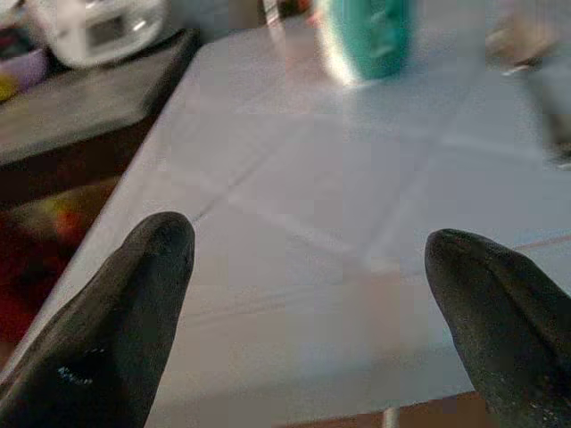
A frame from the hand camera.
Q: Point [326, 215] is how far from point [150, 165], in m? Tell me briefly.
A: The distance from point [150, 165] to point [326, 215] is 0.185 meters.
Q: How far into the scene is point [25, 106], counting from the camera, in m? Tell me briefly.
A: The distance between the lens and point [25, 106] is 0.722 meters.
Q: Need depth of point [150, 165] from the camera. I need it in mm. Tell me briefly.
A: The estimated depth of point [150, 165] from the camera is 309 millimeters.
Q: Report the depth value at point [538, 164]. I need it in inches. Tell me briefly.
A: In camera coordinates, point [538, 164] has a depth of 7.1 inches.
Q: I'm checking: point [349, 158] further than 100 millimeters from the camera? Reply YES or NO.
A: YES.
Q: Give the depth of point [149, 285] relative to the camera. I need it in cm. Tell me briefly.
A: In this image, the depth of point [149, 285] is roughly 7.1 centimeters.
